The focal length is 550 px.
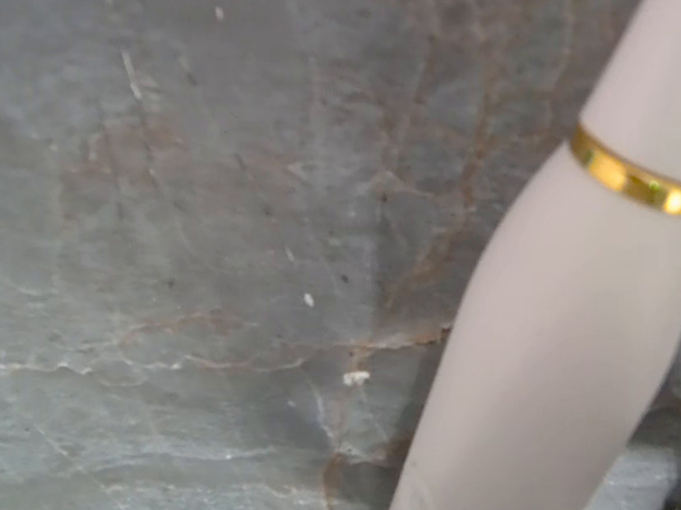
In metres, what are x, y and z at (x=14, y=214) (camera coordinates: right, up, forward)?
(-0.045, 0.006, 0.098)

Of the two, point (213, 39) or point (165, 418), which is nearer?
point (213, 39)

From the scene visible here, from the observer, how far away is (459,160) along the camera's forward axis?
6.7cm

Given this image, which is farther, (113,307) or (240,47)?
(113,307)

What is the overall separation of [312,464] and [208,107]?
0.199ft

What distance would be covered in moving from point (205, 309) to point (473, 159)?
0.049 meters

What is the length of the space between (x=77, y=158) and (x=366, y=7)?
47 millimetres

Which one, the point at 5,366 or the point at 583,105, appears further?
the point at 5,366

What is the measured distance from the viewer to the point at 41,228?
0.322 ft

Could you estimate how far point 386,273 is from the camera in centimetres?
7.9

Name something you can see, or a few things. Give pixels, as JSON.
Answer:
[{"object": "white electric toothbrush", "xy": [571, 317]}]

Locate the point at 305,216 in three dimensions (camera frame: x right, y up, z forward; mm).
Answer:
(-4, 5, 79)

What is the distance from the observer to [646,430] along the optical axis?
7.5cm

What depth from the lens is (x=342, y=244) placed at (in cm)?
7.9

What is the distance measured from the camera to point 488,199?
0.221 feet

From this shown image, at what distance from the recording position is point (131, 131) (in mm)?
83

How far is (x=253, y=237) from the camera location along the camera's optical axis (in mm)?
84
